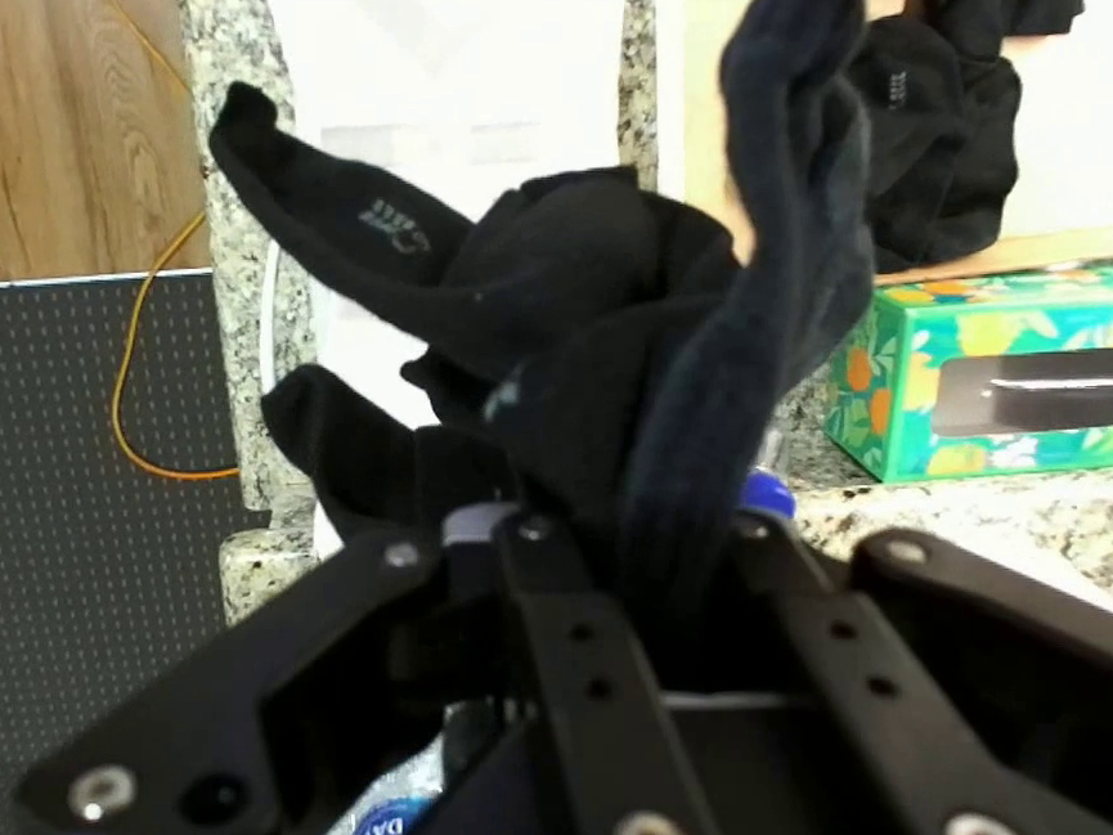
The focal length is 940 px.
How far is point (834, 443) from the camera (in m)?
0.710
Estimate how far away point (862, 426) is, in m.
0.652
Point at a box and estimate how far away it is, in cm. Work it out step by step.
Location: (1055, 368)
Endpoints: (1027, 273), (1041, 469)
Size in the image = √((1041 - 1027)² + (469 - 273)²) = 196 px
True size ≈ 13.0 cm
Distance from the camera = focal length × true size / size in the image = 940 × 13.0 / 196 = 62.3 cm
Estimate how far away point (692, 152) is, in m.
0.631
